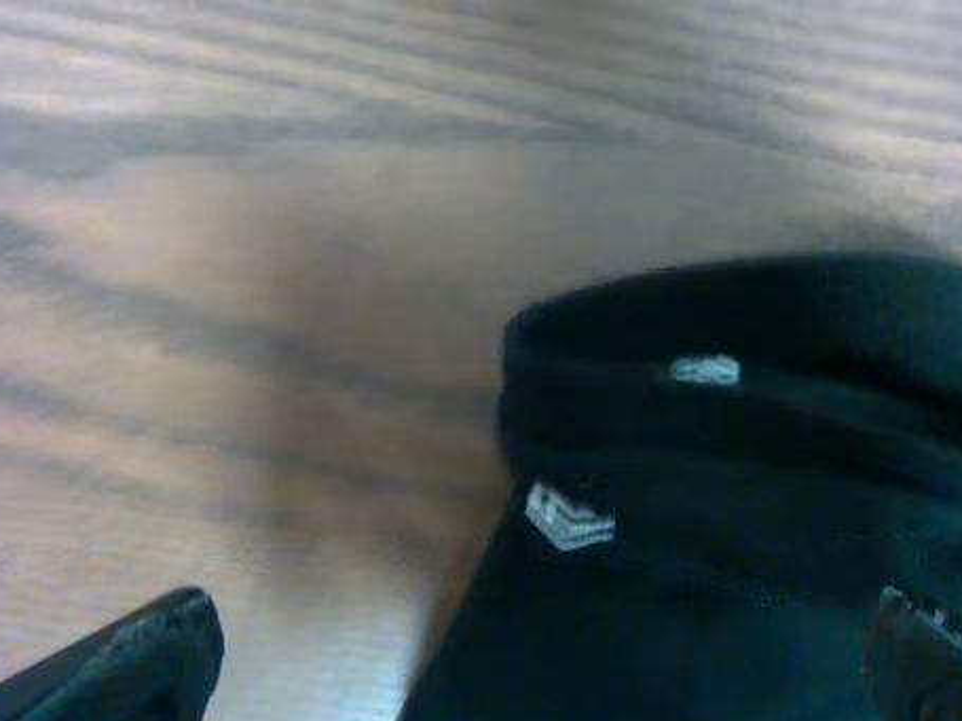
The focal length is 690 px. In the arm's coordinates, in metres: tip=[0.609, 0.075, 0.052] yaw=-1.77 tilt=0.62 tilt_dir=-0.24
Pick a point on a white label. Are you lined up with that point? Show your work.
White label: at (567, 519)
Spot straight below the gripper: (536, 586)
Error right in the picture ≈ 0.006 m
Error up in the picture ≈ 0.014 m
Picture right, in the arm's axes = (cos(yaw), sin(yaw)) = (cos(-1.77), sin(-1.77)) = (-0.198, -0.980)
Picture up, in the arm's axes = (-sin(yaw), cos(yaw)) = (0.980, -0.198)
Move = error right * picture right + error up * picture up = 0.006 * (-0.198, -0.980) + 0.014 * (0.980, -0.198) = (0.013, -0.009) m
Target = tip + move = (0.609, 0.075) + (0.013, -0.009) = (0.622, 0.066) m
Length of the move = sqrt(0.013^2 + (-0.009)^2) = 0.016 m
Lined up (within 0.02 m)? 0.016 < 0.02, so yes
